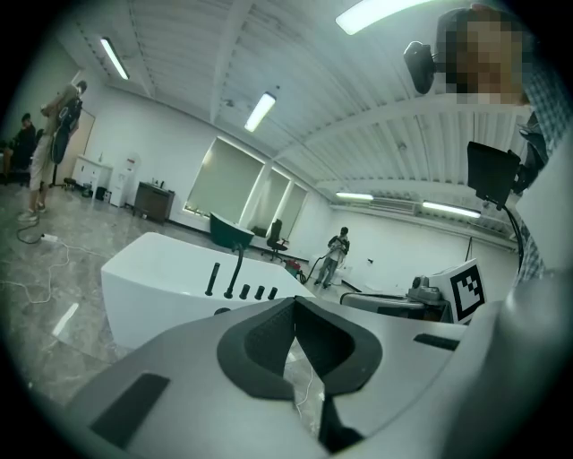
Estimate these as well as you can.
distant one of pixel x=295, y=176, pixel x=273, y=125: Pixel x=295, y=176
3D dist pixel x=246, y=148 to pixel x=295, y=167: 1.75 m
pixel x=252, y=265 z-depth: 1.61 m
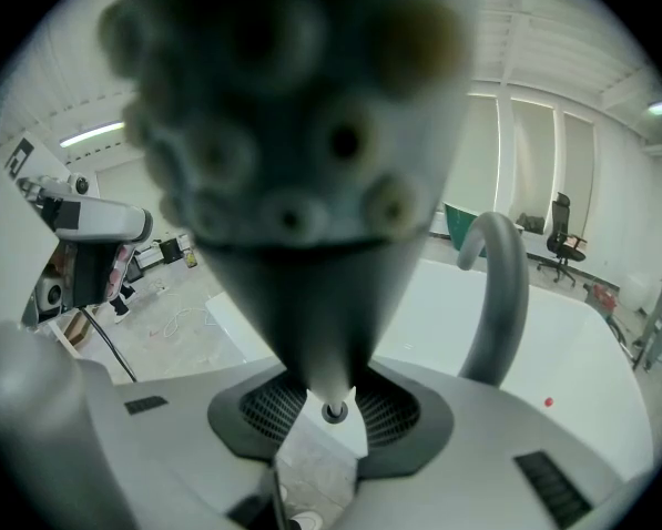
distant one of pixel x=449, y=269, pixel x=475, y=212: Pixel x=475, y=212
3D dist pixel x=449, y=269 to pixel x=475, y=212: 2.70 m
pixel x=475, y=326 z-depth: 0.64 m
